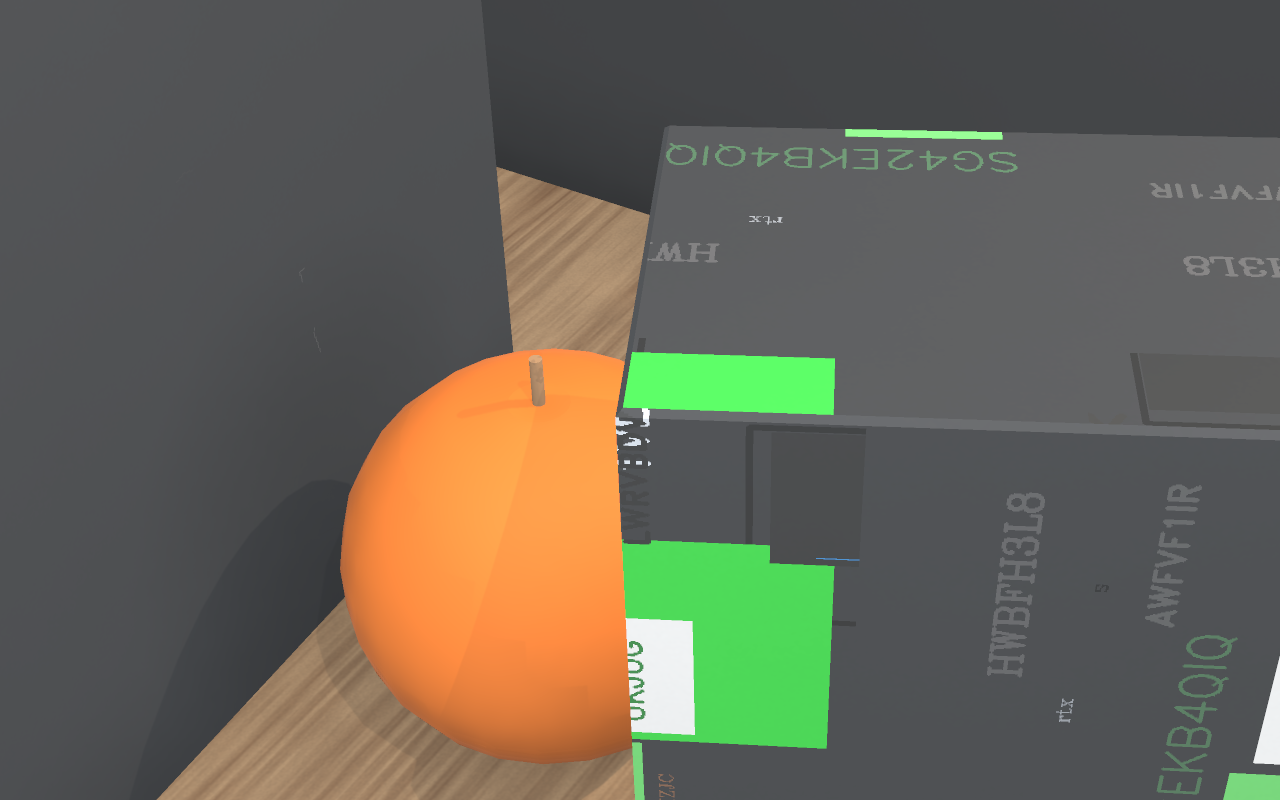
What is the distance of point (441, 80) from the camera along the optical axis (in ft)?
1.320

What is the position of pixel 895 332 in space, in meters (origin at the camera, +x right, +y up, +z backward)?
(0.030, 0.008, -0.222)

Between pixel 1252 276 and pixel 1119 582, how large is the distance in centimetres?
4.1

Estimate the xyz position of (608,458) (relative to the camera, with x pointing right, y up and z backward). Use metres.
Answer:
(-0.006, -0.011, -0.346)

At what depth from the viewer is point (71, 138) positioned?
1.008 ft

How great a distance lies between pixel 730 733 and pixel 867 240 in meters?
0.065

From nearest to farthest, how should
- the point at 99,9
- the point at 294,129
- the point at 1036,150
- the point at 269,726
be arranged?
the point at 1036,150, the point at 99,9, the point at 294,129, the point at 269,726

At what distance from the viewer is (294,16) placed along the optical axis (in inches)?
13.81

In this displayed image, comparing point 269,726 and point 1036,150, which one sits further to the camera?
point 269,726

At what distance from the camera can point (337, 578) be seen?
1.379 feet

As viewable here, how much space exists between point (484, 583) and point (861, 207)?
124 millimetres

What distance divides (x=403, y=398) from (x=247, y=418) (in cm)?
5.7

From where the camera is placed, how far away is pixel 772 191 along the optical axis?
248mm

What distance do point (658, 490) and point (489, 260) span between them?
23.1 centimetres

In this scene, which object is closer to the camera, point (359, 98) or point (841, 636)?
point (841, 636)

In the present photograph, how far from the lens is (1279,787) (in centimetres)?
24.0

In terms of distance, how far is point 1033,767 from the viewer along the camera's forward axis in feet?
0.793

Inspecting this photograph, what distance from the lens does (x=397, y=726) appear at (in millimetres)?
394

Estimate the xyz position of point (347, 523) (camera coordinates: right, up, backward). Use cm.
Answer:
(-5.6, -2.4, -36.4)

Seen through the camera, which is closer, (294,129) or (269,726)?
(294,129)

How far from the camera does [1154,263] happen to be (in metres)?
0.232

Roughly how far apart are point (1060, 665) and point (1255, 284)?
2.03 inches

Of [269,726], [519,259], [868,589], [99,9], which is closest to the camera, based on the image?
[868,589]
